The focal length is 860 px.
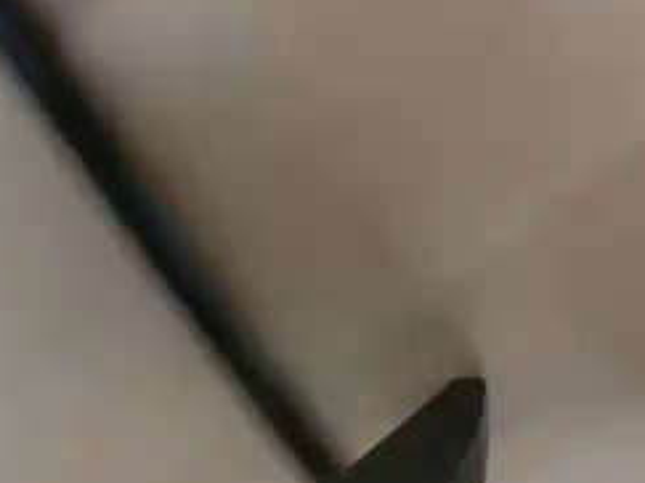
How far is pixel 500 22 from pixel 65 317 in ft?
0.190

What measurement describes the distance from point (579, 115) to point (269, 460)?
57mm

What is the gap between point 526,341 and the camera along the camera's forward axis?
10.1 centimetres

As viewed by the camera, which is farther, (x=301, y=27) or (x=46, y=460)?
(x=46, y=460)

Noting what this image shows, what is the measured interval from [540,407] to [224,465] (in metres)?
0.040

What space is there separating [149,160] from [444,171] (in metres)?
0.031

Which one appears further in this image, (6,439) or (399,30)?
(6,439)

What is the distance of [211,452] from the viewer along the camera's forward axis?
0.359 feet

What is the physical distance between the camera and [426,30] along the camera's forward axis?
9.0 centimetres

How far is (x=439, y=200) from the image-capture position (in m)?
0.096

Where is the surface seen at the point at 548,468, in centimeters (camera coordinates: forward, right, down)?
(10.8, 2.9, 3.0)

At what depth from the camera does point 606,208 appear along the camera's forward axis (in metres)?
0.095

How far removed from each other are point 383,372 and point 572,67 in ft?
0.137

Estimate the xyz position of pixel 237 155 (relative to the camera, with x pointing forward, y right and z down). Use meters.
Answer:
(0.096, -0.008, -0.009)

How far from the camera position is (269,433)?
0.355ft

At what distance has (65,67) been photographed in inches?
3.71

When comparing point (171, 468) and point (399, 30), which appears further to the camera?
point (171, 468)

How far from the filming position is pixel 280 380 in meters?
0.105

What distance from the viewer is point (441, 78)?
9.1 cm

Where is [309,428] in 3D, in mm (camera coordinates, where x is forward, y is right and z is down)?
(108, -1, 23)

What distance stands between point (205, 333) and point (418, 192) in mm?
30
